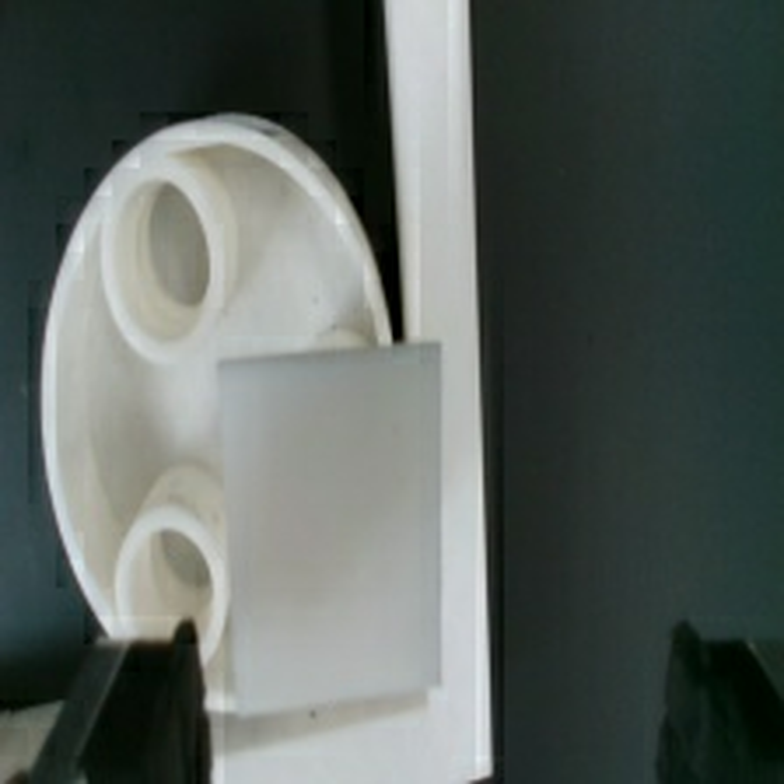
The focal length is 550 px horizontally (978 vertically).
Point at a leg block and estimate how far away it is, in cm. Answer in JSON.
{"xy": [334, 526], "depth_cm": 9.1}
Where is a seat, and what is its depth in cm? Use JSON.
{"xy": [159, 351], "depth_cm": 15.5}
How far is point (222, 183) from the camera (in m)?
0.166
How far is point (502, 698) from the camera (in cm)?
21.7
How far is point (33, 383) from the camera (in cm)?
18.3
